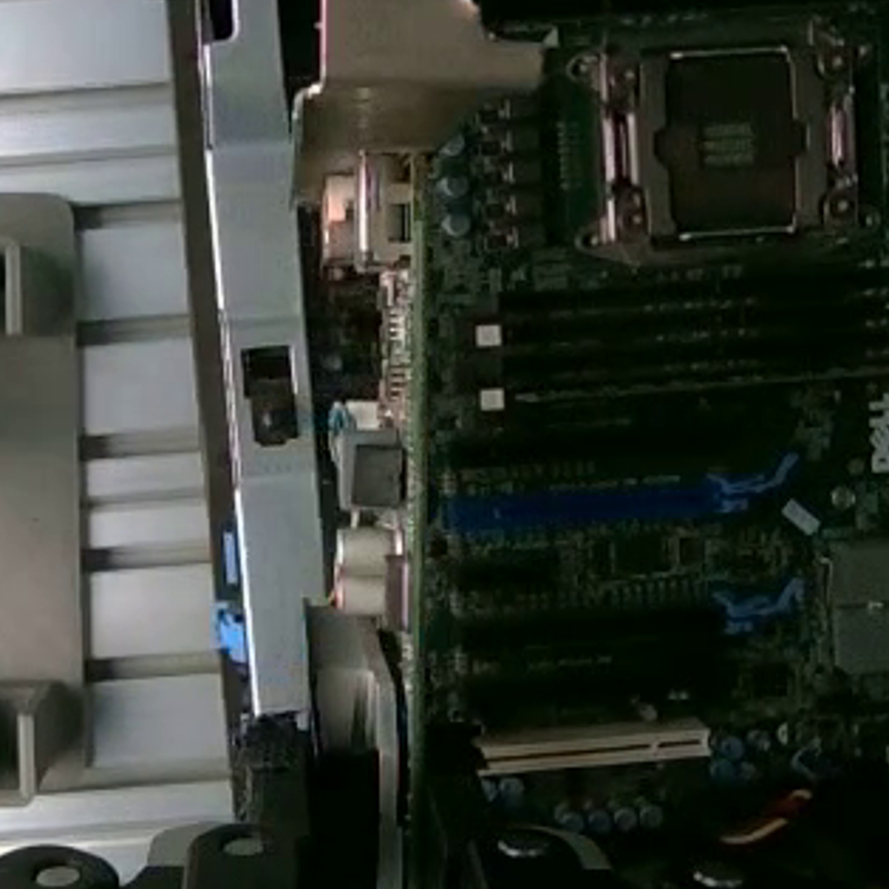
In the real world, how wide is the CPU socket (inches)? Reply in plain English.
To grasp the CPU socket, the gripper must open about 3.3 in.
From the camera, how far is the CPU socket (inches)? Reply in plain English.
In camera coordinates, the CPU socket has a depth of 14.3 in.
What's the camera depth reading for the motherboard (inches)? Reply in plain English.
The estimated depth of the motherboard from the camera is 14.5 in.
